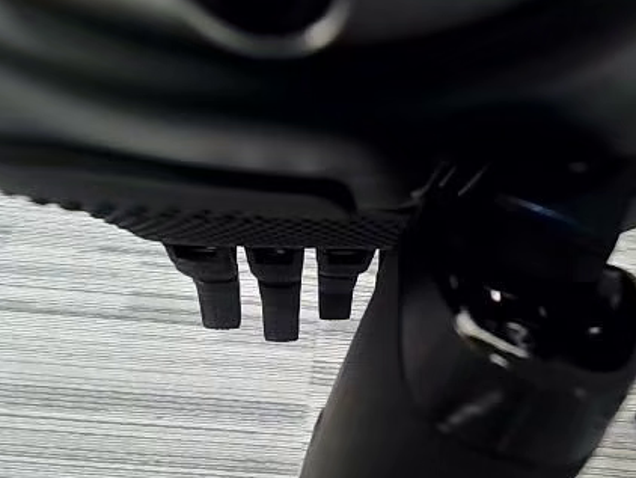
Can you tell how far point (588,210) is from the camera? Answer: 64 mm, roughly.
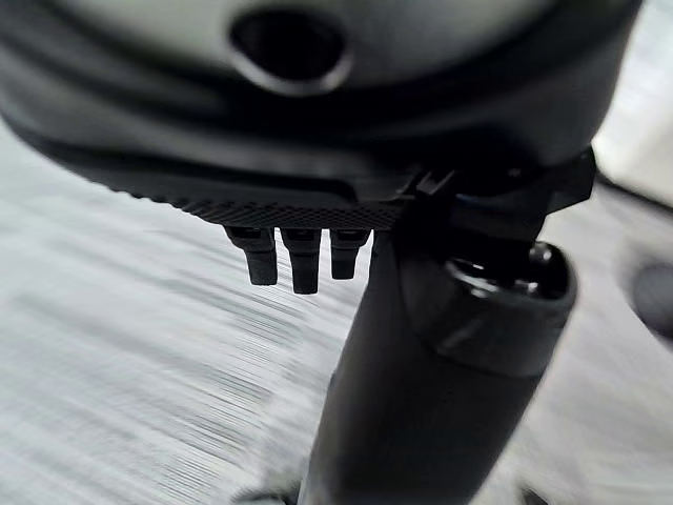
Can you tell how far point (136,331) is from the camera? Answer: 572 mm, roughly.
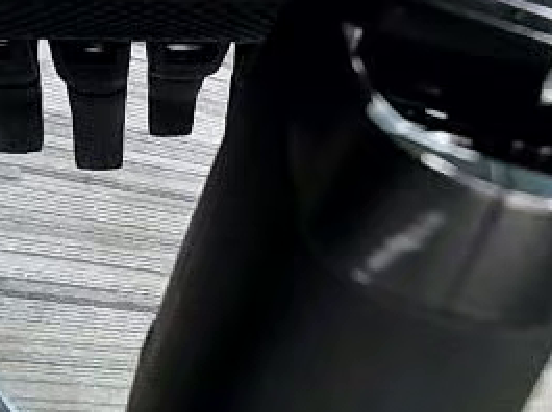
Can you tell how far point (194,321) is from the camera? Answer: 80 mm, roughly.
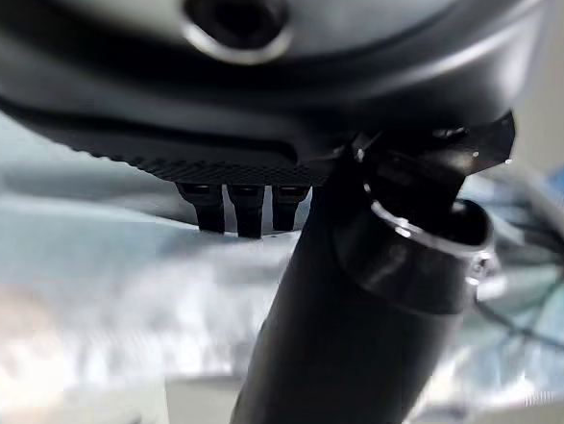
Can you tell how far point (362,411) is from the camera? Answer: 76 mm, roughly.
